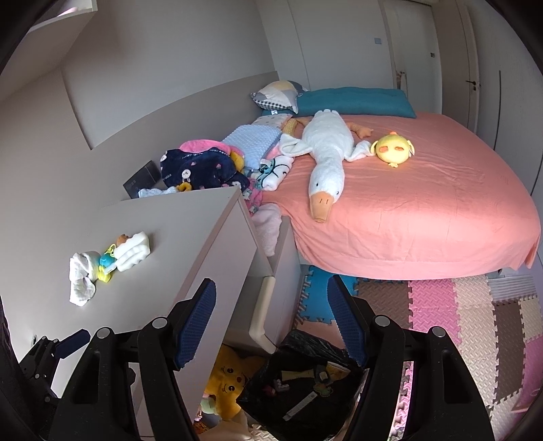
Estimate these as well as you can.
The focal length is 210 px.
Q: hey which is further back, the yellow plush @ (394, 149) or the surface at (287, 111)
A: the surface at (287, 111)
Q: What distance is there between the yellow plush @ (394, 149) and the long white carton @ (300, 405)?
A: 1173 mm
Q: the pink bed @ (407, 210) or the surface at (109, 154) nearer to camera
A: the surface at (109, 154)
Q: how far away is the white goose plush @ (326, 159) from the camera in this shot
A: 806 mm
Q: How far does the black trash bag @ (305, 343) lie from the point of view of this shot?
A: 671 mm
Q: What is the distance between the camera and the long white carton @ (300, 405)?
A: 581 mm
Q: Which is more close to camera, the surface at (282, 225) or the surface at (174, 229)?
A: the surface at (174, 229)
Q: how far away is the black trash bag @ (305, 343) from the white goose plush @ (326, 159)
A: 718 mm
